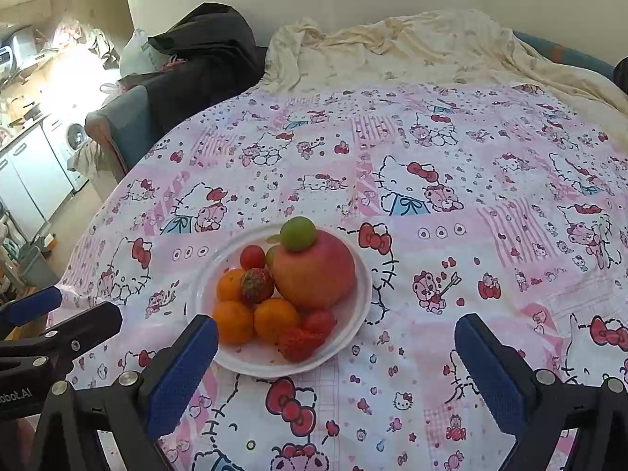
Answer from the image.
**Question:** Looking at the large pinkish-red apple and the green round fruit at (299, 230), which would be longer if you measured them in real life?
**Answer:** large pinkish-red apple

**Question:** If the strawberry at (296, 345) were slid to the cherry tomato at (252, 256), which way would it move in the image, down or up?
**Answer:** up

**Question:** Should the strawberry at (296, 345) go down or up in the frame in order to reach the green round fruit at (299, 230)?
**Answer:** up

